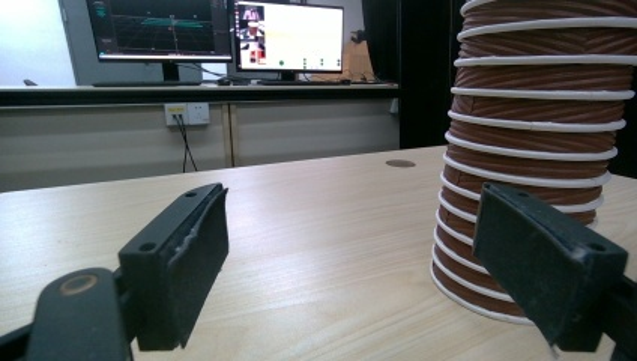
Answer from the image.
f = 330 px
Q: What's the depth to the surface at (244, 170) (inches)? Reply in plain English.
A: The distance between the lens and the surface at (244, 170) is 18.9 in.
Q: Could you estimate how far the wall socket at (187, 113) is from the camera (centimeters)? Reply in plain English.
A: The wall socket at (187, 113) appears at a camera distance of 131.4 cm.
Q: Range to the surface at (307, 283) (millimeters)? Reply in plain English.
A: Seen from the camera, the surface at (307, 283) lies at a depth of 225 mm.
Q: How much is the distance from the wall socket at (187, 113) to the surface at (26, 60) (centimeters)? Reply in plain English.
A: The direct distance between the wall socket at (187, 113) and the surface at (26, 60) works out to 133.4 cm.
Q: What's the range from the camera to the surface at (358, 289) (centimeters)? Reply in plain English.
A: From the lens, the surface at (358, 289) is about 21.8 cm away.
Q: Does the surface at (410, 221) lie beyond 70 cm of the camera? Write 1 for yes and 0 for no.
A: 0
